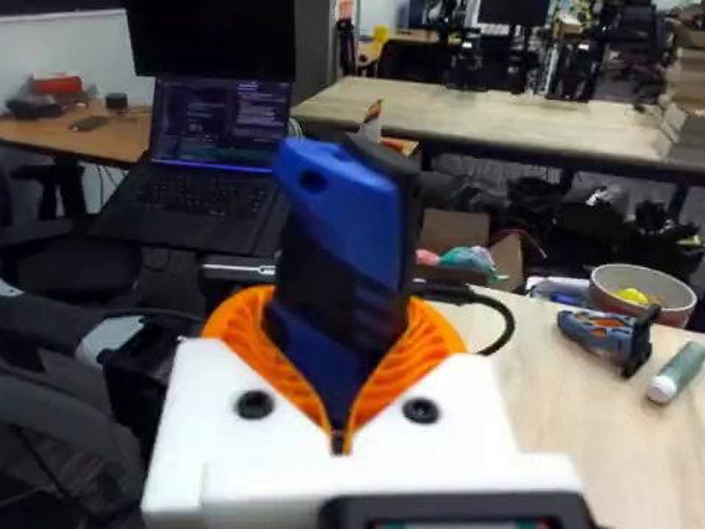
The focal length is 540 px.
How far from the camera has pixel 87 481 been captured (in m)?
1.48

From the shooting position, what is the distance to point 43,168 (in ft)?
6.13

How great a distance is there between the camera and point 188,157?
3.749ft

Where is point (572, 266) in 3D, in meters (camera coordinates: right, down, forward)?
(0.967, 0.009, 2.427)

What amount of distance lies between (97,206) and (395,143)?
152.6cm

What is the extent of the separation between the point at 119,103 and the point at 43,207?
0.49 m

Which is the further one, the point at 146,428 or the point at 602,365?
the point at 602,365

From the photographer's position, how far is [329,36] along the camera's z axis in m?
2.95

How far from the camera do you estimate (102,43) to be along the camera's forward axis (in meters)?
2.36

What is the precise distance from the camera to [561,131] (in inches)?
86.71

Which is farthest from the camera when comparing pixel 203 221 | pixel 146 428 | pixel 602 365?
pixel 203 221

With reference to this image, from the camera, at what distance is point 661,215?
2520 mm

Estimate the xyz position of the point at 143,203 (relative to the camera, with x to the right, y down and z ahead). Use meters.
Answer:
(-0.421, -0.123, 1.060)

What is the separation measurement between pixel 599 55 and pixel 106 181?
248.0 centimetres

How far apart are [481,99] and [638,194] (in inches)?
51.37

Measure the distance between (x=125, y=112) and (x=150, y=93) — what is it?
71.5cm

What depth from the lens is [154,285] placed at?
7.480 feet

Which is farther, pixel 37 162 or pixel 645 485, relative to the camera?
pixel 37 162

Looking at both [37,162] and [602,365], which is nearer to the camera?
[602,365]

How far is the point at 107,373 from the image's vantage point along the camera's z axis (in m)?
0.37

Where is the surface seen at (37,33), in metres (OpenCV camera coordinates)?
(-1.258, -0.926, 2.068)

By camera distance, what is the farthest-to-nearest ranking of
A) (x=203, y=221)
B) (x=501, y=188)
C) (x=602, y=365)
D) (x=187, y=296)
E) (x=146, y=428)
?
(x=501, y=188)
(x=187, y=296)
(x=203, y=221)
(x=602, y=365)
(x=146, y=428)

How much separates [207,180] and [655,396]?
86.4 cm
